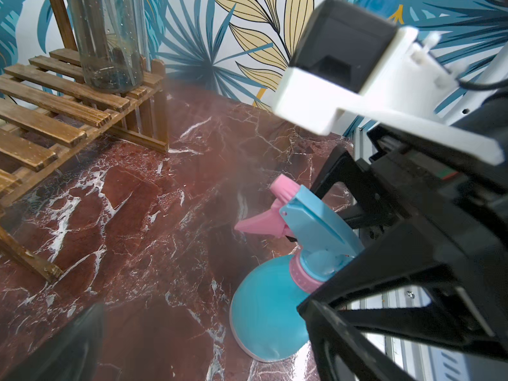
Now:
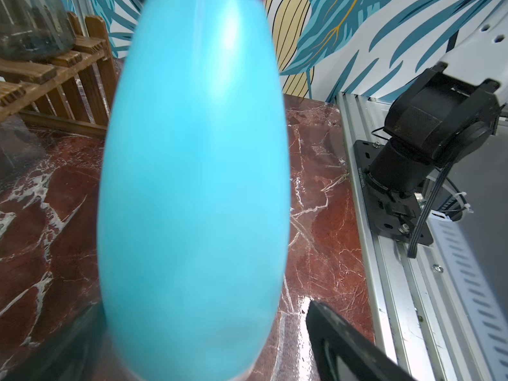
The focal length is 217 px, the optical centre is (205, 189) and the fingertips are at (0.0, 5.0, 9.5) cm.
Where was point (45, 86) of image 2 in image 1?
[122, 113]
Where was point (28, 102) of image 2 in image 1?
[111, 125]
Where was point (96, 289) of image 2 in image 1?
[136, 263]
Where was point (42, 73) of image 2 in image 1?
[122, 105]
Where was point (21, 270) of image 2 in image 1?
[85, 240]
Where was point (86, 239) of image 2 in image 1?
[130, 225]
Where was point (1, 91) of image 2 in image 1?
[98, 118]
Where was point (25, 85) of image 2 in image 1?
[110, 112]
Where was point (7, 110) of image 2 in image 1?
[100, 130]
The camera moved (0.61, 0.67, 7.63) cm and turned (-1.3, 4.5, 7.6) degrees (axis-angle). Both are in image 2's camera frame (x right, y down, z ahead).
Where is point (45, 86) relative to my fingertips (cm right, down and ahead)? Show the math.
In image 1: (122, 113)
Lens distortion: small
Without the rotation = (122, 113) rotated by (1.3, -4.5, -7.6) degrees = (91, 118)
Shift in x = 91 - 45 = 46 px
Pixels from centre = 91 - 205 = -114 px
Depth = (focal length * move right - pixels from centre * move ahead) / shift = (217 * 0.61 - (-114) * 7.63) / 46 = (132.37 - (-869.82)) / 46 = 1002.19 / 46 = 21.8 cm
Right of the camera ~ -16.2 cm
Down from the camera ~ -9.7 cm
Offset = (right, down, depth) - fingertips = (-16.2, -9.7, 21.8) - (0.0, 5.0, 9.5) = (-16.2, -14.7, 12.3) cm
Would the fingertips close on that exact spot? no
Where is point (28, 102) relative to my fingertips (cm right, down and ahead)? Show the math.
In image 1: (111, 125)
Lens distortion: small
Without the rotation = (111, 125) rotated by (1.3, -4.5, -7.6) degrees = (81, 132)
Shift in x = 81 - 28 = 53 px
Pixels from centre = 81 - 205 = -124 px
Depth = (focal length * move right - pixels from centre * move ahead) / shift = (217 * 0.61 - (-124) * 7.63) / 53 = (132.37 - (-946.12)) / 53 = 1078.49 / 53 = 20.3 cm
Right of the camera ~ -16.6 cm
Down from the camera ~ -7.6 cm
Offset = (right, down, depth) - fingertips = (-16.6, -7.6, 20.3) - (0.0, 5.0, 9.5) = (-16.6, -12.6, 10.8) cm
Would the fingertips close on that exact spot? no
